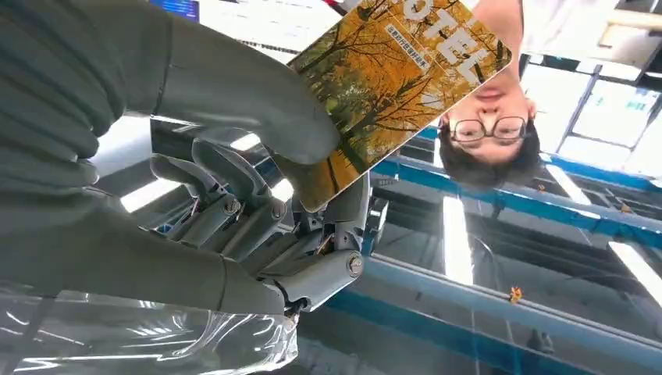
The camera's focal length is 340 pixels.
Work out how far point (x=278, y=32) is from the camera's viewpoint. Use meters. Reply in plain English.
In this image, the depth of point (x=278, y=32) is roughly 7.050m.
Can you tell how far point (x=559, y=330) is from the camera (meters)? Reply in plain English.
In this image, the depth of point (x=559, y=330) is roughly 2.288m.
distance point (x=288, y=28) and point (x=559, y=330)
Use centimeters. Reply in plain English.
The direct distance between point (x=288, y=28) and point (x=559, y=330) works out to 680.8cm.
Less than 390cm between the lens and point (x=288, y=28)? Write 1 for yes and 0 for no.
0
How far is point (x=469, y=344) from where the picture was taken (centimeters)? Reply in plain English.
The z-distance from the camera to point (x=469, y=344) is 238.0cm.
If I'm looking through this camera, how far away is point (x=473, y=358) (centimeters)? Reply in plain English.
Point (x=473, y=358) appears at a camera distance of 240.3cm.
